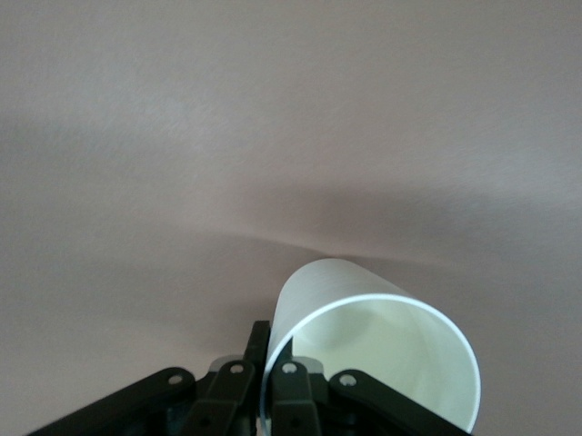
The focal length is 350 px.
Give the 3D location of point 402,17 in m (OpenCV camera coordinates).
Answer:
(0.059, -0.110, 0.189)

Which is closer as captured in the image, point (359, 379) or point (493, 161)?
point (359, 379)

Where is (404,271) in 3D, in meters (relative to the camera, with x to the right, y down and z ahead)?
(0.066, 0.030, 0.212)

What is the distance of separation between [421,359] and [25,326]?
0.234 m

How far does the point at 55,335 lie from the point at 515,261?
28.7 cm

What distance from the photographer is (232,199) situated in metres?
0.205

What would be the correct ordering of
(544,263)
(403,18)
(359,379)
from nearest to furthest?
(359,379), (403,18), (544,263)

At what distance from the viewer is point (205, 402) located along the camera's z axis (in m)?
0.096

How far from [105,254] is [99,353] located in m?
0.065

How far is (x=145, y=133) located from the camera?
19.9 cm

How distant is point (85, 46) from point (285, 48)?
10.9cm

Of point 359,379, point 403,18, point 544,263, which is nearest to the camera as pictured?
point 359,379

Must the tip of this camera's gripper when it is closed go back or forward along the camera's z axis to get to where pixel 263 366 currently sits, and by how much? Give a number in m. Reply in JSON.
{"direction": "back", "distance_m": 0.033}

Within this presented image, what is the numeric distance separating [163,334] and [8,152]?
5.49 inches

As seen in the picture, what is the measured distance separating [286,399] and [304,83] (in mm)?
158

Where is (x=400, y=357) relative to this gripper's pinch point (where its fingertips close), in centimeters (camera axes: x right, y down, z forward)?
(6.4, 0.7, 1.4)

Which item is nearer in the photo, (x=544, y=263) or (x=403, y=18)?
(x=403, y=18)

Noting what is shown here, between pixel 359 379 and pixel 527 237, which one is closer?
pixel 359 379

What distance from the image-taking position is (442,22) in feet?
0.620

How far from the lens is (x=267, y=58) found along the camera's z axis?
0.631 feet

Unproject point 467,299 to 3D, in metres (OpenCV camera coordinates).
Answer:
(0.106, 0.047, 0.214)

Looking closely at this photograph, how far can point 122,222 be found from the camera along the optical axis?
20.8 centimetres

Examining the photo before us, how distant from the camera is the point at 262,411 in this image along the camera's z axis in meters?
0.121

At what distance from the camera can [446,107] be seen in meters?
0.196

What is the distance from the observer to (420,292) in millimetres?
214

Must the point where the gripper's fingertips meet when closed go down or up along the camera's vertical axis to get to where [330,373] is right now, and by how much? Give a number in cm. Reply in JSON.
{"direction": "down", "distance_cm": 2.2}

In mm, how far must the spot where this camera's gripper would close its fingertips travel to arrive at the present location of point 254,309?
54
